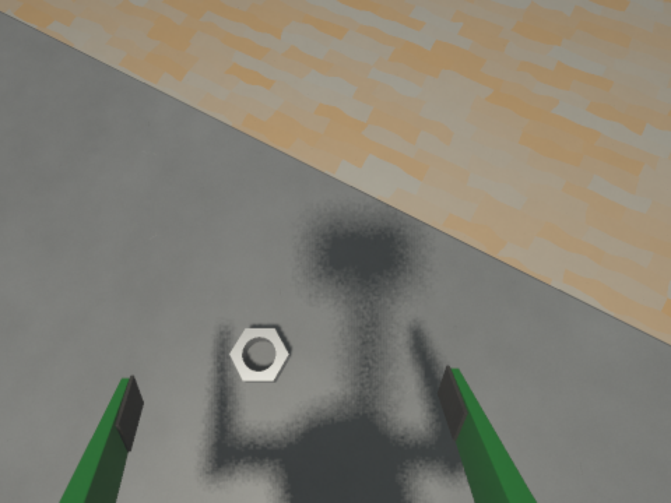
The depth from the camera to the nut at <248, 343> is 21.8 centimetres.
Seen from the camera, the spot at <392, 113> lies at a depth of 134.1 centimetres.
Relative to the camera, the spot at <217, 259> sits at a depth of 24.5 centimetres.
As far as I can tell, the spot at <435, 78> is 139.3 centimetres from the camera.
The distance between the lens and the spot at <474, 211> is 123.1 centimetres.
